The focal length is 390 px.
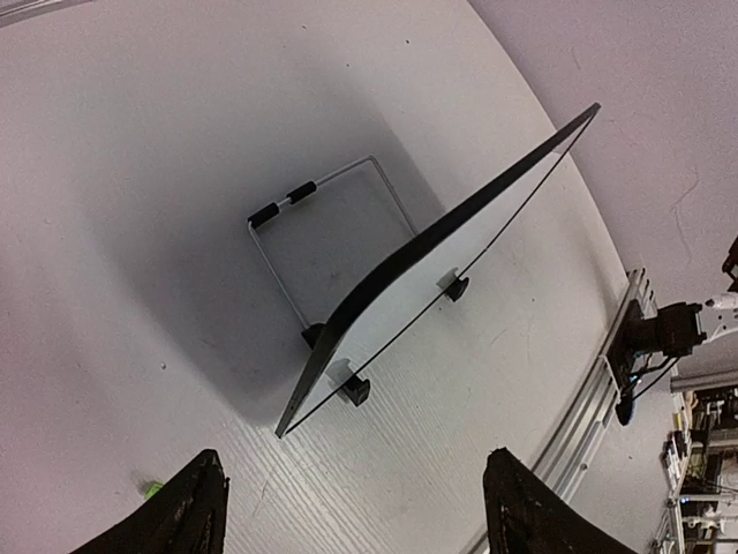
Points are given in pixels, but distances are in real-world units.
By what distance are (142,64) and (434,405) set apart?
43.0 cm

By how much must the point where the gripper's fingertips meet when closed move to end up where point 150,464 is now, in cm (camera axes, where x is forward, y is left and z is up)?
(13.2, 14.6, -8.4)

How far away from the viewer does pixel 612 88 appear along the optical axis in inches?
22.86

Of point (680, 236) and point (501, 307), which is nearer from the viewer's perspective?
point (501, 307)

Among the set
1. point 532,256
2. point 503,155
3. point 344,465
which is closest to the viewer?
point 344,465

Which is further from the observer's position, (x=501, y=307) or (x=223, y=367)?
(x=501, y=307)

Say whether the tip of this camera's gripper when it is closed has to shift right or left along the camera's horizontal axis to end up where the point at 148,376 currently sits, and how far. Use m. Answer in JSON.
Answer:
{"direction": "left", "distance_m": 0.149}

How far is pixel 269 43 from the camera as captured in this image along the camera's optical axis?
0.376 meters

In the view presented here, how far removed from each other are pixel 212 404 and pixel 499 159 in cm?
48.4

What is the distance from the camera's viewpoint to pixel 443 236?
0.382 feet

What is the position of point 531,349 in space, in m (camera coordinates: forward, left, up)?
(0.455, -0.216, -0.099)

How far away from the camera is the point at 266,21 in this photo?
0.383 meters

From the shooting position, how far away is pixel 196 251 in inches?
11.26

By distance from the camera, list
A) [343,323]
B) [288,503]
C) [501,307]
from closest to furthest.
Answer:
[343,323] → [288,503] → [501,307]

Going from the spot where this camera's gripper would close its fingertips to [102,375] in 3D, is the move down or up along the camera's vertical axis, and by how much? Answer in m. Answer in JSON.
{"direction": "down", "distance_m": 0.021}

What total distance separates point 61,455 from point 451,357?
0.355 m

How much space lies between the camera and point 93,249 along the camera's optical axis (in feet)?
0.801

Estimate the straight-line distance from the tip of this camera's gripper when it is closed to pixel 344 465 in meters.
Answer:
0.232

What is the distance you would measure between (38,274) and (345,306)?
0.253 m

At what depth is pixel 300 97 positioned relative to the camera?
14.82 inches

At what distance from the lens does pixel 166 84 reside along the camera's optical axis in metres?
0.305

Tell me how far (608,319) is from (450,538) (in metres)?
0.472

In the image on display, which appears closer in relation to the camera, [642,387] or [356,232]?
[356,232]

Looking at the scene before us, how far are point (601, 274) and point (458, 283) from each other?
406mm

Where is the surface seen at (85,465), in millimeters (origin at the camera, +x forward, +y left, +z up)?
(202, 187, -134)

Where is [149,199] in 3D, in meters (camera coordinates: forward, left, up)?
(0.275, 0.164, 0.056)

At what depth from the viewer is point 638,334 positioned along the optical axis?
562mm
